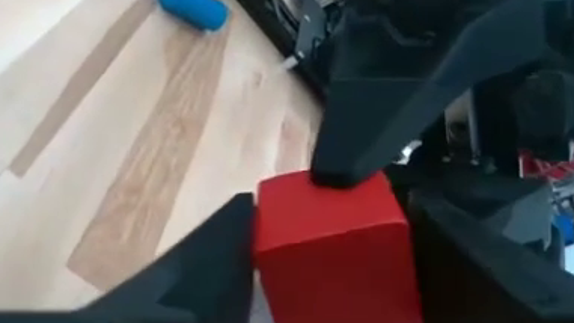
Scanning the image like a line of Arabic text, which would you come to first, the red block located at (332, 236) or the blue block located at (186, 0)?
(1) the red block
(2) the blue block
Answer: 1
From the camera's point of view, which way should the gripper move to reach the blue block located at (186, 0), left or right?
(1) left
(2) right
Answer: 1
